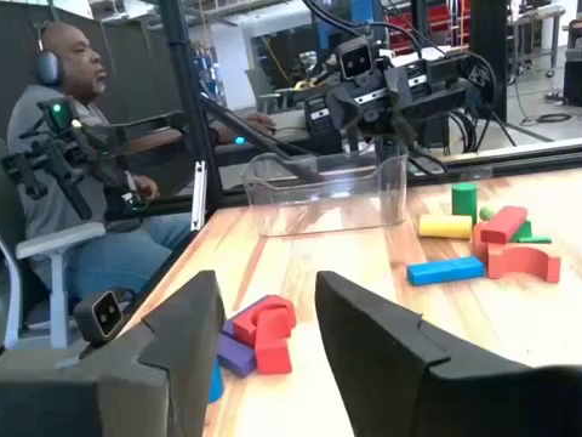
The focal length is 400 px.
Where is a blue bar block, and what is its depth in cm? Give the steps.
Position in the image: (458, 268)
Edge pixels: (408, 276), (483, 265)
Size in pixels = sqrt((483 - 408)**2 + (276 - 265)**2) = 76 px
True size ~ 7.8 cm
Depth = focal length * true size / size in pixels = 400 * 7.8 / 76 = 41.1 cm
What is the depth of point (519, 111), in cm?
380.1
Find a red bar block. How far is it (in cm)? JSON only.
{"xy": [507, 222], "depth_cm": 44.1}
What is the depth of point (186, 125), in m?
0.801
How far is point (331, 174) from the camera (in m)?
0.732
